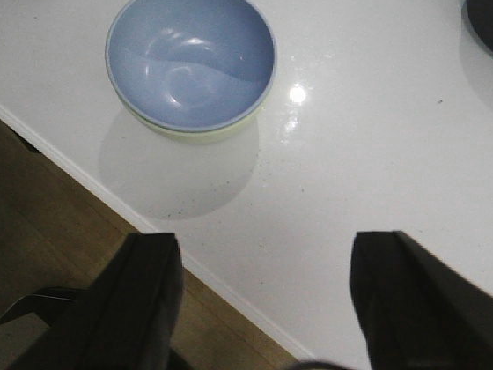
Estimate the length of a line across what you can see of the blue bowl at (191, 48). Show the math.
True size ≈ 13.2 cm
Edges: (106, 57), (274, 57)
Size in the image = 274 − 106 = 168 px
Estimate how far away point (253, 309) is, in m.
0.335
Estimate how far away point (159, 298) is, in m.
0.090
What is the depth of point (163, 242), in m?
0.106
